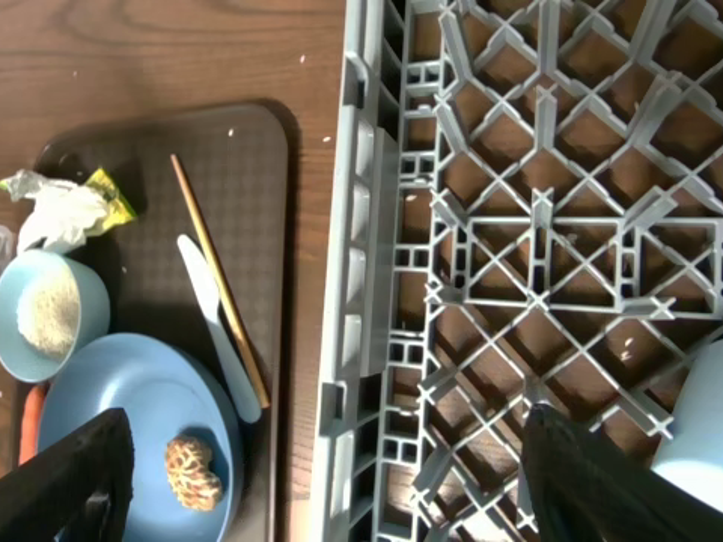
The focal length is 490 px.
Q: from the fingertips, is the plate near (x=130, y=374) under 200 millimetres away
A) No
B) Yes
A: A
